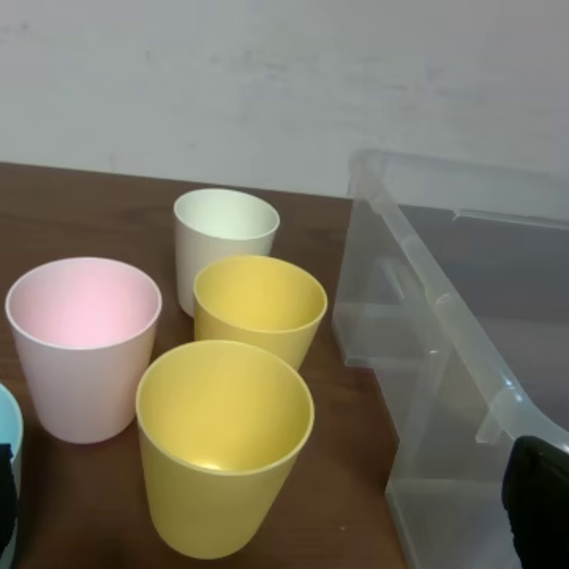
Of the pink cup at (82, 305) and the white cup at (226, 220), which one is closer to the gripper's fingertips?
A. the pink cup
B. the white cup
A

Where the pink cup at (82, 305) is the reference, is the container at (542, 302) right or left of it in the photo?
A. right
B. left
A

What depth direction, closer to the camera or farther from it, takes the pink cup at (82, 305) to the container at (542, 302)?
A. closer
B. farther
B

